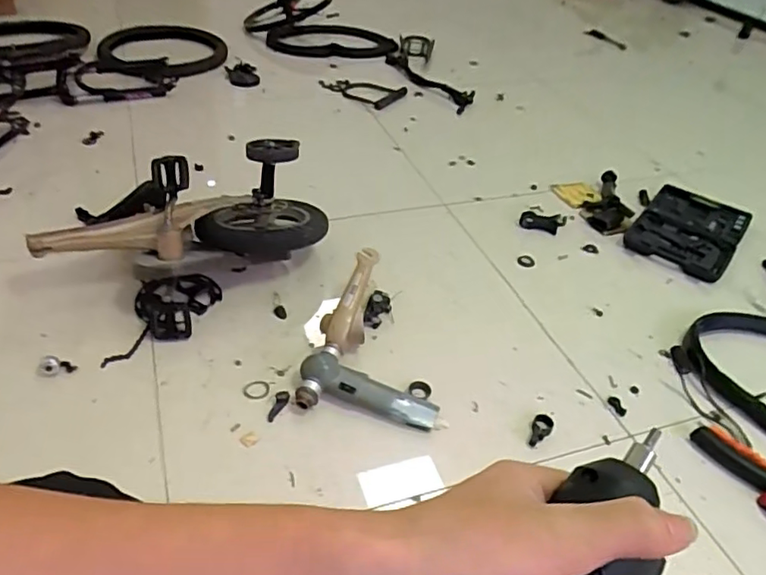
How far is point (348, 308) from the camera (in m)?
1.149
